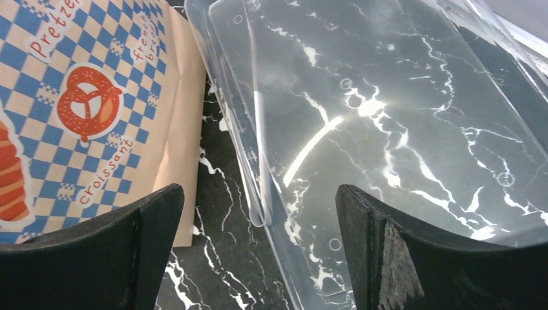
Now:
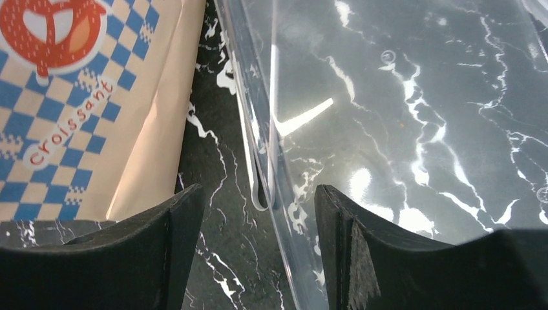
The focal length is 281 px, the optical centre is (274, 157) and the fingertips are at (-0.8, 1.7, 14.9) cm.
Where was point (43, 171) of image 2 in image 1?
[89, 208]
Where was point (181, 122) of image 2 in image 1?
[193, 163]
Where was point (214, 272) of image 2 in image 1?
[229, 288]
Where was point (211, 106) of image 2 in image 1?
[217, 148]
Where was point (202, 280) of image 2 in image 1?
[221, 297]
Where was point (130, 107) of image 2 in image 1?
[147, 155]
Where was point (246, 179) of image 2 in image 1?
[246, 203]
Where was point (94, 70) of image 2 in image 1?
[117, 132]
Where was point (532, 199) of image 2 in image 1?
[495, 185]
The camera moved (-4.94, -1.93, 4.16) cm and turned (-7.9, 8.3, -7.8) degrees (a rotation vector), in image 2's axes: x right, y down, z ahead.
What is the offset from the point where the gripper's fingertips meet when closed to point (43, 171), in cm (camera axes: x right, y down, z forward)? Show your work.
Match in image 1: (89, 208)
Lens distortion: small
With the camera's turn undone = (89, 208) rotated by (7.9, -8.3, 7.8) degrees = (23, 141)
Parallax in y = 141 - 171 = -30 px
Pixels from centre = 141 - 157 = -16 px
Depth = (focal length * move down - pixels from centre * move ahead) / parallax = (281 * (-1.93) - (-16) * 4.16) / (-30) = (-542.33 - (-66.56)) / (-30) = -475.77 / (-30) = 15.9 cm
Right of the camera ~ -13.3 cm
Down from the camera ~ 0.8 cm
Offset = (right, down, depth) - fingertips = (-13.3, 0.8, 15.9) - (-0.8, 1.7, 14.9) = (-12.5, -0.9, 1.0) cm
Is that point where the fingertips would close? no
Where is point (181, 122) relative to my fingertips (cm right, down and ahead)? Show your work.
Match in image 1: (193, 163)
Lens distortion: small
With the camera's turn undone = (193, 163) rotated by (7.9, -8.3, 7.8) degrees = (148, 109)
Parallax in x = 148 - 181 = -33 px
Pixels from centre = 148 - 274 = -126 px
Depth = (focal length * move right - pixels from centre * move ahead) / parallax = (281 * (-4.94) - (-126) * 4.16) / (-33) = (-1388.14 - (-524.16)) / (-33) = -863.98 / (-33) = 26.2 cm
Right of the camera = (x - centre x) * depth / focal length = (181 - 274) * 26.2 / 281 = -8.7 cm
Down from the camera = (y - centre y) * depth / focal length = (122 - 157) * 26.2 / 281 = -3.3 cm
Offset = (right, down, depth) - fingertips = (-8.7, -3.3, 26.2) - (-0.8, 1.7, 14.9) = (-7.9, -5.0, 11.3) cm
Is that point where the fingertips would close? no
